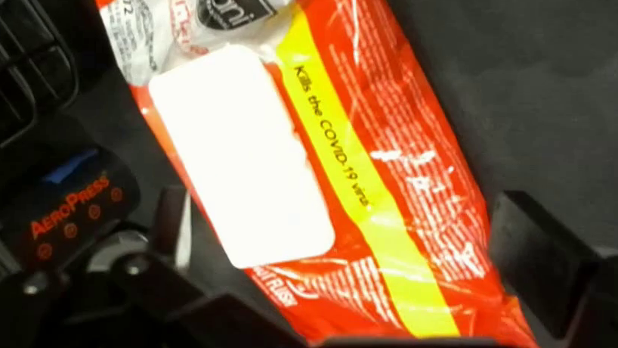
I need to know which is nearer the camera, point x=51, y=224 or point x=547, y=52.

point x=547, y=52

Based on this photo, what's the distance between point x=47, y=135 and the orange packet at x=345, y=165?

about 0.296 m

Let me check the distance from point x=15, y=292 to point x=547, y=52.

about 0.221 m

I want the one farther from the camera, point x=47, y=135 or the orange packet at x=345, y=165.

point x=47, y=135

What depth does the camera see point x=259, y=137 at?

about 0.252 m

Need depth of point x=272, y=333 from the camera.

about 0.088 m

